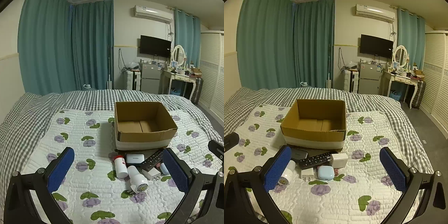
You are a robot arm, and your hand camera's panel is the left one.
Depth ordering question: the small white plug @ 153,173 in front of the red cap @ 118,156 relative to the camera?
Yes

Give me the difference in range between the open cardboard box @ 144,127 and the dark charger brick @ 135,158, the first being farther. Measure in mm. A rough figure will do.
~151 millimetres

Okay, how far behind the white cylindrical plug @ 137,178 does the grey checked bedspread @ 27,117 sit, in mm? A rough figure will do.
~231 millimetres

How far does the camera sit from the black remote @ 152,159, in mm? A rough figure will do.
~315 millimetres

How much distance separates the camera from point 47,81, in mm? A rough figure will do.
~1256 millimetres

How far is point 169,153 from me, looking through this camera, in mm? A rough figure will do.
~85 millimetres

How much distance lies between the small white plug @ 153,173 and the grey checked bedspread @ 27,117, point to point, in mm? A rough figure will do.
~652 millimetres

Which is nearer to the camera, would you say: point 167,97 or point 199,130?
Point 199,130

